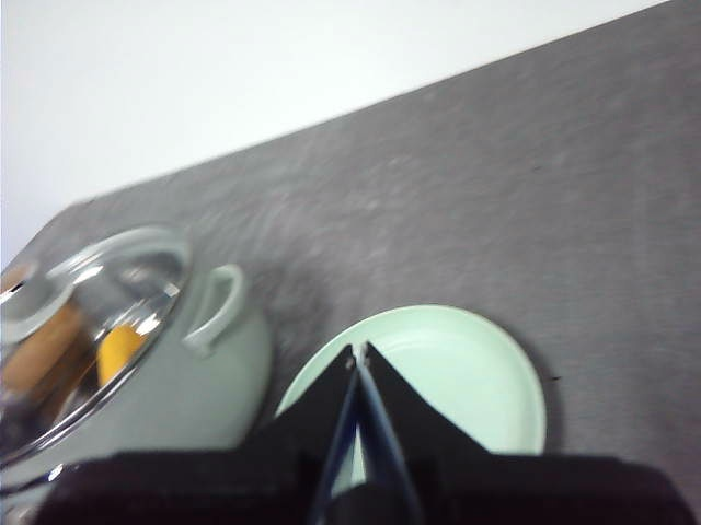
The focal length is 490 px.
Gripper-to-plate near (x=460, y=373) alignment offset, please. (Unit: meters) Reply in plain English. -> Correction is 0.076 metres right and 0.139 metres down.
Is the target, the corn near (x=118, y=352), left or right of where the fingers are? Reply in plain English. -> Pretty sure it's left.
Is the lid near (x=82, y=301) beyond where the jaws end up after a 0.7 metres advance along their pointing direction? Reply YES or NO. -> NO
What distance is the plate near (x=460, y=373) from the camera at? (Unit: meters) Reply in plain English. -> 0.368 metres from the camera.
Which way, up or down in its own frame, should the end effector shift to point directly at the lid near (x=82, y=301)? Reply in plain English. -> In the tool frame, the vertical direction toward the lid near (x=82, y=301) is down.
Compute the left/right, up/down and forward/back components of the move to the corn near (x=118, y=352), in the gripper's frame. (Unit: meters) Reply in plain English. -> The gripper should go 0.209 metres left, 0.158 metres down and 0.259 metres forward.
